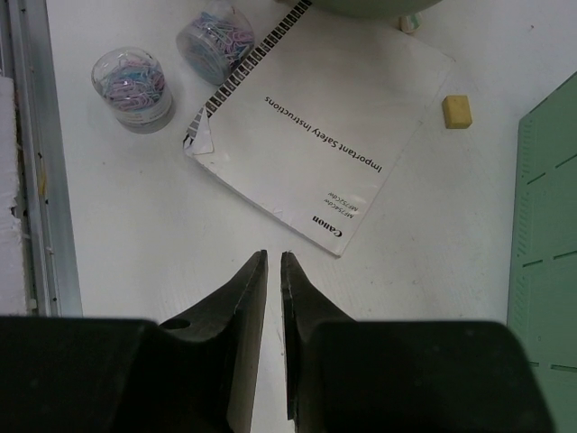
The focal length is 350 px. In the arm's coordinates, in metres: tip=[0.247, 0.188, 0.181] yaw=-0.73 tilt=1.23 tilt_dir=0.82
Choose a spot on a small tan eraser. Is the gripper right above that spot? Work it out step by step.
Small tan eraser: pixel (455, 104)
Where the gripper would land: (271, 305)
Gap right in the picture: about 0.182 m
Gap up in the picture: about 0.197 m
Picture right, in the arm's axes = (cos(yaw), sin(yaw)) = (cos(-0.73), sin(-0.73)) = (0.745, -0.667)
Picture up, in the arm's axes = (-sin(yaw), cos(yaw)) = (0.667, 0.745)
Move = gap right * picture right + gap up * picture up = 0.182 * (0.745, -0.667) + 0.197 * (0.667, 0.745) = (0.267, 0.025) m
Goal = tip + move = (0.247, 0.188) + (0.267, 0.025) = (0.514, 0.213) m
Distance to move = sqrt(0.267^2 + 0.025^2) = 0.268 m
Lined up (within 0.02 m)? 0.268 >= 0.02, so no
